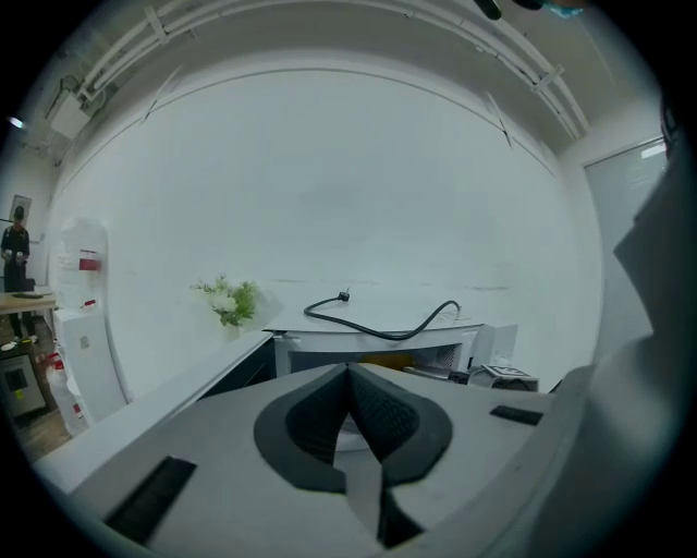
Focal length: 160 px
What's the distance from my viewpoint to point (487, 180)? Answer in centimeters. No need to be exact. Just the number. 62
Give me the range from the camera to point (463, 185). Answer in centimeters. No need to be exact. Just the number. 60
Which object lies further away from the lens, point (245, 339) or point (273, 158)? point (273, 158)
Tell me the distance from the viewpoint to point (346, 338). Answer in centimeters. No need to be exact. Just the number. 23
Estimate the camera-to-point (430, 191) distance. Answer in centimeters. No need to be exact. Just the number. 58
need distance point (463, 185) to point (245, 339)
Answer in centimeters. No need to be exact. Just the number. 91
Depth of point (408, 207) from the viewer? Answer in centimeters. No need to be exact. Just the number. 56
